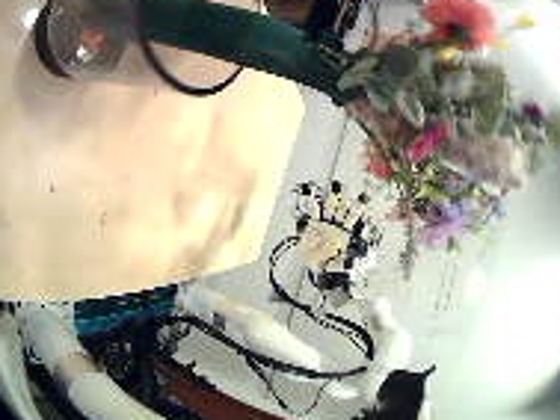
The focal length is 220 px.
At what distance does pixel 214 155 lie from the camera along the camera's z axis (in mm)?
548

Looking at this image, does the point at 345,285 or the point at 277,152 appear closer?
the point at 345,285

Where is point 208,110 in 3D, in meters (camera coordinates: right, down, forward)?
(-0.166, -0.211, 0.465)

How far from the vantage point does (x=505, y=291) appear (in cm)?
96.9

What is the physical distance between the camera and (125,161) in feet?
1.10

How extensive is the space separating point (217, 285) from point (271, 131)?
1218mm

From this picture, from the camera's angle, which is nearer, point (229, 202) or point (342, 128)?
point (229, 202)

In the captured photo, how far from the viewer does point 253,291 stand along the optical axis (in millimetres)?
1508

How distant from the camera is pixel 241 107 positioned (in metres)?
0.57

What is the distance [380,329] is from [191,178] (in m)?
0.60

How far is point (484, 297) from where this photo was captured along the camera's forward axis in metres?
1.02

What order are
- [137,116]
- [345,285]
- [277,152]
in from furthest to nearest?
[277,152] > [345,285] > [137,116]

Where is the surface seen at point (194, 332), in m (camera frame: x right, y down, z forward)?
(-0.663, 0.950, 1.623)

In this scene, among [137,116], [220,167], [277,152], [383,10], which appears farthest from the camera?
[383,10]

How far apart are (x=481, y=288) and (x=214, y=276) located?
1.73 meters

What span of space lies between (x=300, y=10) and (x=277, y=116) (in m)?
1.10

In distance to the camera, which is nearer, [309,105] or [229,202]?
[229,202]

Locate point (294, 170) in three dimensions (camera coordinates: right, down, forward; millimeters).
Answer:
(95, -263, 1490)

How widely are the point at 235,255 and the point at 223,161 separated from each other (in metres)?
0.38

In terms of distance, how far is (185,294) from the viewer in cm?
64.5

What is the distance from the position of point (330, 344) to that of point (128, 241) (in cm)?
134.1

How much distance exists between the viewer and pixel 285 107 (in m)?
0.82

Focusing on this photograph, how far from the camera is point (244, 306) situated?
2.059 feet
